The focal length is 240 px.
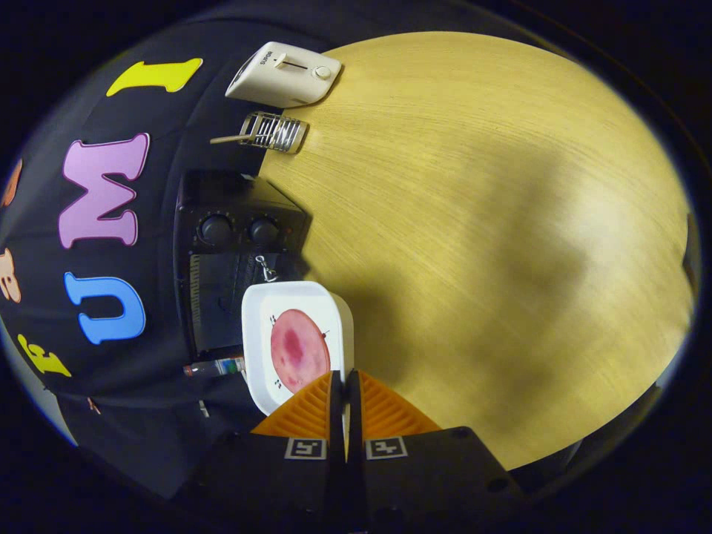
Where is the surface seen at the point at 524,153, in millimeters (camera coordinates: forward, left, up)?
(152, -149, 116)

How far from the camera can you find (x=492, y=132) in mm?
168

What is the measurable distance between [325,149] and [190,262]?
265mm

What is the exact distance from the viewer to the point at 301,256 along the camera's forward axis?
0.382m

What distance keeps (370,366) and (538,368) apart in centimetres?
21.3

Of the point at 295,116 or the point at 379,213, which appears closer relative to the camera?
the point at 379,213

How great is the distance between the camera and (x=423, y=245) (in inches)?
9.35

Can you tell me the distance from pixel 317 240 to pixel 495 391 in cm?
31.8

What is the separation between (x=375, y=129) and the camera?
260mm

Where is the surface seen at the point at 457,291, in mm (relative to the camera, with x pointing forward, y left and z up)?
(215, -97, -26)

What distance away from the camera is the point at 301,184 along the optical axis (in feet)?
1.213

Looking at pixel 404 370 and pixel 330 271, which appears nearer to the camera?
pixel 404 370

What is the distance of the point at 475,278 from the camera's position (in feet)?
0.666

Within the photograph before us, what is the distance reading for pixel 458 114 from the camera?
18.6 cm

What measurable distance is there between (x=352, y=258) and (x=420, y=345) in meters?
0.147

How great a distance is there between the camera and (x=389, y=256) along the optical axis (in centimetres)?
26.8

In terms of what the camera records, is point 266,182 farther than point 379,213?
Yes
